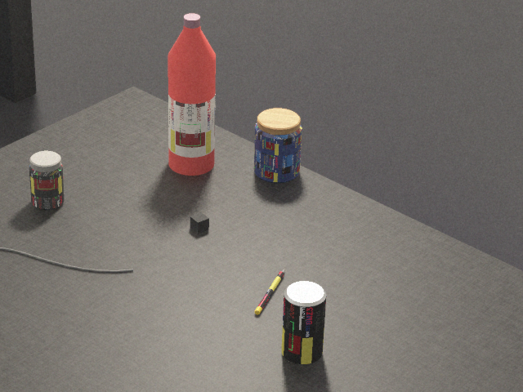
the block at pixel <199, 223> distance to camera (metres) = 2.66
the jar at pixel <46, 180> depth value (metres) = 2.68
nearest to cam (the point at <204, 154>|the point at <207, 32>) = point at <204, 154>
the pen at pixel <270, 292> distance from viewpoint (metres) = 2.51
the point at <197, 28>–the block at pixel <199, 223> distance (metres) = 0.36
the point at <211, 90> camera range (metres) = 2.76
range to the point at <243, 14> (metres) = 5.52
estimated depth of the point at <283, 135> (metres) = 2.77
